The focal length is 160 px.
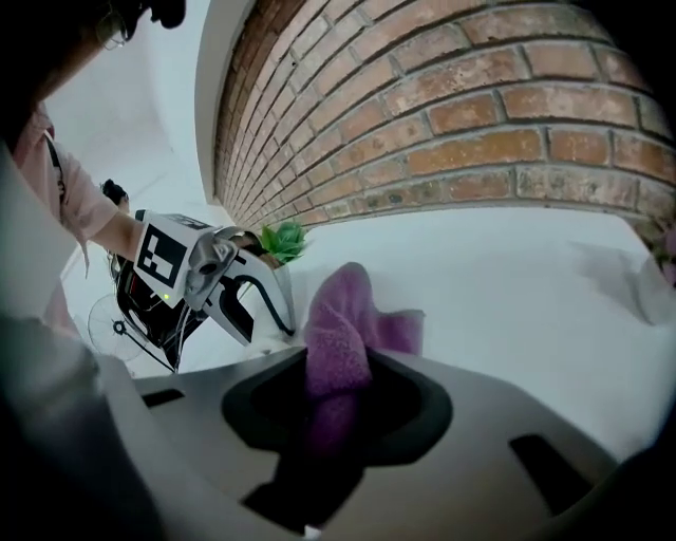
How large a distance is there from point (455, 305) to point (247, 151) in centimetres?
86.0

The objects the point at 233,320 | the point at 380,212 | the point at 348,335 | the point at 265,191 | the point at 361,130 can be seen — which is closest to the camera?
the point at 348,335

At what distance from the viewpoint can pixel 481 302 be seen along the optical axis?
0.377ft

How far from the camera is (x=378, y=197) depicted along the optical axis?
0.350 m

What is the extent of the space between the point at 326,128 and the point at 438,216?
1.031ft

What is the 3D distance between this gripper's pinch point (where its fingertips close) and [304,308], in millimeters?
136

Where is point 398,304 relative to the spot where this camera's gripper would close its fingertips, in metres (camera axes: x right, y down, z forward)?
(0.073, -0.011, 0.058)

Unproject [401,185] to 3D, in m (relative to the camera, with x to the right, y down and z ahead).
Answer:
(0.130, -0.167, 0.294)

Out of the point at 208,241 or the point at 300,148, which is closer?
the point at 208,241

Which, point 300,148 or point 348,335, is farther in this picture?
point 300,148

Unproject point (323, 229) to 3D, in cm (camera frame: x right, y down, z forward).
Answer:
(-4.9, -12.3, 52.2)

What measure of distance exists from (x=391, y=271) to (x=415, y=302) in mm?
67

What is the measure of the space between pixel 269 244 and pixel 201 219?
1972 millimetres

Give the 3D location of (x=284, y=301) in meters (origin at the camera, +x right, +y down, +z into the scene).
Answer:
(-0.060, 0.039, 0.170)

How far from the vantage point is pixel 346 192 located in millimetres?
401

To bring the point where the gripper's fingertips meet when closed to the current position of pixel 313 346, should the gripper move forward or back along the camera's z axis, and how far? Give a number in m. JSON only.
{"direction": "back", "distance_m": 0.023}

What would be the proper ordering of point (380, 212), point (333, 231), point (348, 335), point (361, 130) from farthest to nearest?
point (333, 231) > point (380, 212) > point (361, 130) > point (348, 335)

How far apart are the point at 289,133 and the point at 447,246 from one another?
49.0cm

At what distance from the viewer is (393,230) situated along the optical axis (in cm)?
29.9

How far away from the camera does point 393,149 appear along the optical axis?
0.255 meters

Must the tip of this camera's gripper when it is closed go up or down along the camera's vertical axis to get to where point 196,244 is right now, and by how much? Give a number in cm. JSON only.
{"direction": "up", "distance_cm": 7.4}

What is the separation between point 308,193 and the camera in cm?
50.4

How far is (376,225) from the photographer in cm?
35.1

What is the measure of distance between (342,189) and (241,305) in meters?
0.364

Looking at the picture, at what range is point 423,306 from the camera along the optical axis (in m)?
0.147

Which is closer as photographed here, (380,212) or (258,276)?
(258,276)

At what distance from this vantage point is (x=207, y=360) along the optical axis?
0.225 metres
